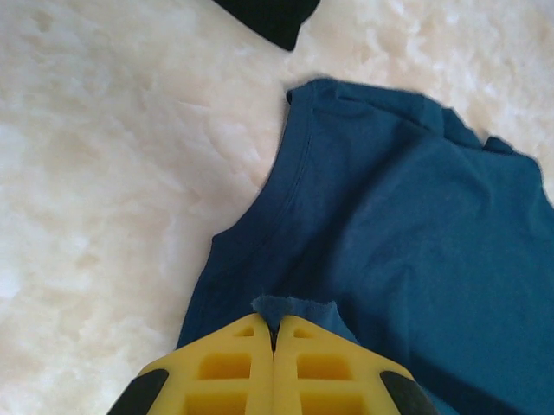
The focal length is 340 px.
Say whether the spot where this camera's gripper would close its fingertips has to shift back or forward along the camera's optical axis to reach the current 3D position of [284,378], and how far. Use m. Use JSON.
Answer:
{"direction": "back", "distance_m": 0.030}

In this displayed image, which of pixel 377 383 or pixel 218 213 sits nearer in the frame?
pixel 377 383

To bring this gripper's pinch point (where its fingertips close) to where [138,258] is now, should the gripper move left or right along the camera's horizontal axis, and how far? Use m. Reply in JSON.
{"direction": "left", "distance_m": 0.089}

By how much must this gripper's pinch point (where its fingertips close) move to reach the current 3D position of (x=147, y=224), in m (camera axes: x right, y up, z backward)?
(-0.084, 0.025, -0.135)

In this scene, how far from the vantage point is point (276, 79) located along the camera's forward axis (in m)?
0.279

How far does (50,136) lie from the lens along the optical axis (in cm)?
21.2

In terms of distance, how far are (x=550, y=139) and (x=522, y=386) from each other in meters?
0.293

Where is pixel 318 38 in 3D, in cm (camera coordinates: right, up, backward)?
(4.1, 15.2, -30.0)

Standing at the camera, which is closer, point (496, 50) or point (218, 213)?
point (218, 213)

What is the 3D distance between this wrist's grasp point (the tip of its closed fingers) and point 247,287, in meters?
0.152

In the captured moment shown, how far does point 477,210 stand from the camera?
0.329 meters

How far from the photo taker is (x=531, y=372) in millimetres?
349

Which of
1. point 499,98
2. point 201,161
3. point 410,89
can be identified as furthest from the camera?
point 499,98

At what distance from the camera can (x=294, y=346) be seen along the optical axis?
73 mm

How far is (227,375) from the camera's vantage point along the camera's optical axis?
0.242 feet

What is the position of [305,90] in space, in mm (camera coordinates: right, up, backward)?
(27, 97, -276)

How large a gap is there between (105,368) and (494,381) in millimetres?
347

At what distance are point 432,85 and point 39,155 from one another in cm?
35.4

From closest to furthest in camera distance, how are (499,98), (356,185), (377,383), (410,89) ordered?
(377,383)
(356,185)
(410,89)
(499,98)

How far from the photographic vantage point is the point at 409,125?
11.27 inches

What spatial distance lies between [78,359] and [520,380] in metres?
0.403

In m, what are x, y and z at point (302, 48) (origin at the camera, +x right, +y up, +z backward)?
(0.027, 0.139, -0.292)

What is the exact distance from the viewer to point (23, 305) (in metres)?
0.197

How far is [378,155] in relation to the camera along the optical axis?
0.288 meters

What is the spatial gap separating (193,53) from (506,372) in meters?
0.412

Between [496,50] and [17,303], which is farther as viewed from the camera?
[496,50]

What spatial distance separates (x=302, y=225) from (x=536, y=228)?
11.19 inches
